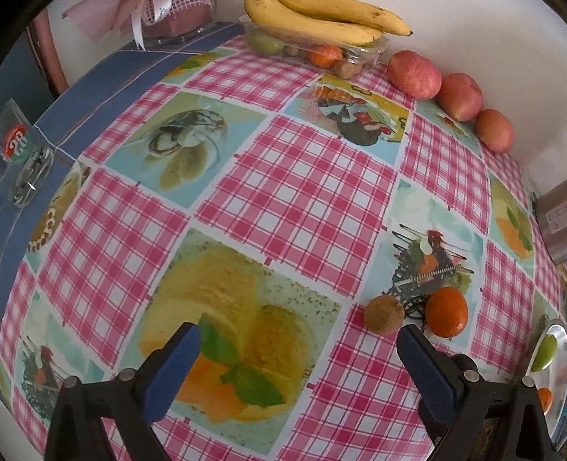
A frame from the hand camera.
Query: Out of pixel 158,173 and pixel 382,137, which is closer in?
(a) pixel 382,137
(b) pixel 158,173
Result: b
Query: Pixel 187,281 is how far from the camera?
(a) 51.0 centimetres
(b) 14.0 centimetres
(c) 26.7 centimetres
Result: b
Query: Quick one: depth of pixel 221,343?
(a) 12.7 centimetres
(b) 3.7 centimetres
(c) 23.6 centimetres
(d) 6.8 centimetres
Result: a
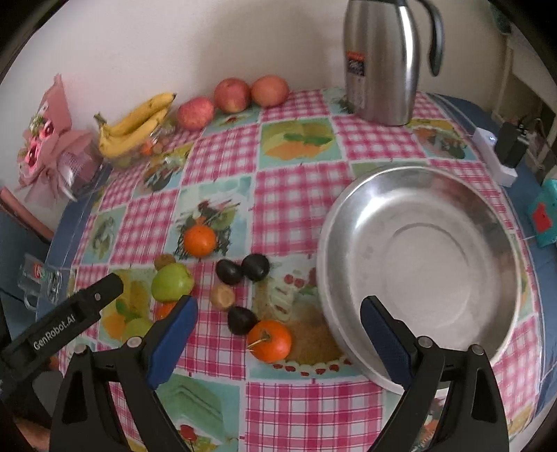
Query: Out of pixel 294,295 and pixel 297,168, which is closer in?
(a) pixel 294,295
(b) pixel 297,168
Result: a
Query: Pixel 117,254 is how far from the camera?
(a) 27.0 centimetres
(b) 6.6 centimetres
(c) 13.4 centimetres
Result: a
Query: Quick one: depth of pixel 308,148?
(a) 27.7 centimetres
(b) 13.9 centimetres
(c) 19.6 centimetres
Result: a
